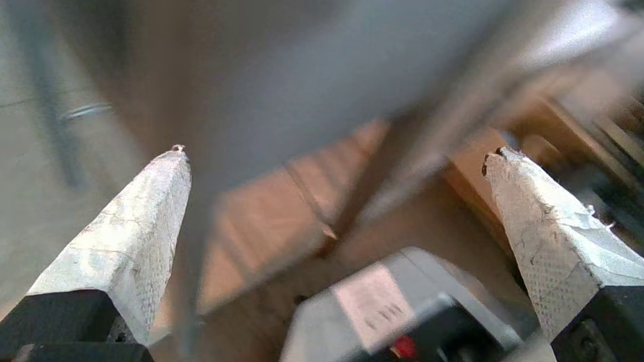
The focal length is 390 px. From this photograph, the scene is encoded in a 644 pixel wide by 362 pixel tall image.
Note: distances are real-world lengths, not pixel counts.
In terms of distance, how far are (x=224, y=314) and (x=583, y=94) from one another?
3.522 ft

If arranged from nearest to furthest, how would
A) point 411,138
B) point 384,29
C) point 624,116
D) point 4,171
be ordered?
1. point 384,29
2. point 411,138
3. point 4,171
4. point 624,116

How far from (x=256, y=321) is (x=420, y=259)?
344 mm

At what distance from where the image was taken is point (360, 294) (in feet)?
1.940

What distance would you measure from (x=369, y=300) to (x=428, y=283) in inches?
4.29

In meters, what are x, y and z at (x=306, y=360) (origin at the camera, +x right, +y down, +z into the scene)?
(-0.021, 0.244, 0.525)

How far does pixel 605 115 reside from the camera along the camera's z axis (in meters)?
1.045

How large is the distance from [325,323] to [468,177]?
56.2cm

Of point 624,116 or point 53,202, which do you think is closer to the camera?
point 53,202

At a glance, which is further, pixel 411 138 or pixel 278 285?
pixel 278 285

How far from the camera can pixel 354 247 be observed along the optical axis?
931mm

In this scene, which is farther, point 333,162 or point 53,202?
point 333,162

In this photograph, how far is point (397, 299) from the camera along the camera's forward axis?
604 mm

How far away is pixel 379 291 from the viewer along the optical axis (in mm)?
602

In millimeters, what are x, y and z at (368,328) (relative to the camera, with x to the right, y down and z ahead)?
(67, 216, 570)

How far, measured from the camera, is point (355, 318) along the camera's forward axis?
572 millimetres

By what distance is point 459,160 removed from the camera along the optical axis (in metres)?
0.970

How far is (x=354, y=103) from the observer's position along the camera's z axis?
0.277 meters

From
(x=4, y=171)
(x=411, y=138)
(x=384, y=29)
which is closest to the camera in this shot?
(x=384, y=29)

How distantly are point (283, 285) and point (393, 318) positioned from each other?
0.295 metres

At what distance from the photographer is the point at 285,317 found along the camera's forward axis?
2.578ft

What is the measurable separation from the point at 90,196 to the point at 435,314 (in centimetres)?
69.1

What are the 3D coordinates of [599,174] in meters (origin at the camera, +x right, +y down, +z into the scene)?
(0.672, -0.014, 0.962)
